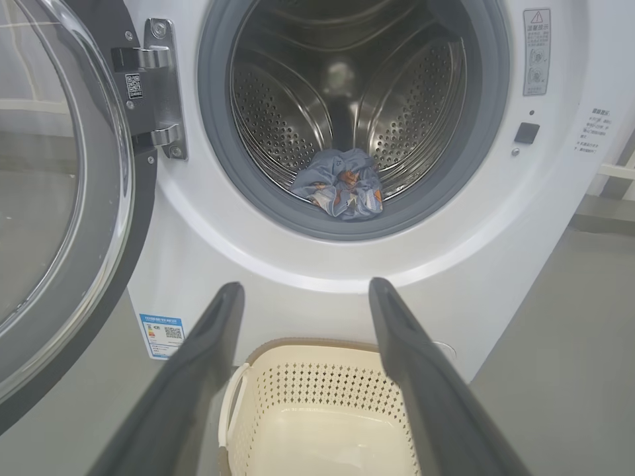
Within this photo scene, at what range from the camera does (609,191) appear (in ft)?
4.195

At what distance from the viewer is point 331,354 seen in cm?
48.2

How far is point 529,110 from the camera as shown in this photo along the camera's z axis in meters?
0.333

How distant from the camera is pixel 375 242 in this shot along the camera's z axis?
0.428 metres

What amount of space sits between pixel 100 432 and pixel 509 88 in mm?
689

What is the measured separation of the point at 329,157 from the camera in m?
0.529

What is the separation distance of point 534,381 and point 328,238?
50.4cm

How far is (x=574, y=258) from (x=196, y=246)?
3.600ft

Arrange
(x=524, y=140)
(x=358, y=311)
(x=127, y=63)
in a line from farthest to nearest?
1. (x=358, y=311)
2. (x=524, y=140)
3. (x=127, y=63)

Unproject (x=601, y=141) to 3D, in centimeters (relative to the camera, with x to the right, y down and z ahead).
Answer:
(30.5, -10.4, 33.3)

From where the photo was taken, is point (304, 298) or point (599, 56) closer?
point (599, 56)

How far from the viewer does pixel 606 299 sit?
817 millimetres

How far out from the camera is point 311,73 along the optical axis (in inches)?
23.94

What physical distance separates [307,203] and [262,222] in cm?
6.8

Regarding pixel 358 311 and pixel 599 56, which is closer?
pixel 599 56

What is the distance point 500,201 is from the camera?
0.388 m

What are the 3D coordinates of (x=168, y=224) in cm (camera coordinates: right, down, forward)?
(-18.3, -1.6, 39.2)

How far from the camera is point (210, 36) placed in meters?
0.297

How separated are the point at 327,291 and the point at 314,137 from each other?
350 mm

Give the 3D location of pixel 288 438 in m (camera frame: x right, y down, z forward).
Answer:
(-0.044, 0.307, 0.490)

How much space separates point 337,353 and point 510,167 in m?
0.340

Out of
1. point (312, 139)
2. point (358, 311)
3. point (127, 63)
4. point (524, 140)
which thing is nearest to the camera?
point (127, 63)

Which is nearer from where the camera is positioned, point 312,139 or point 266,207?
point 266,207
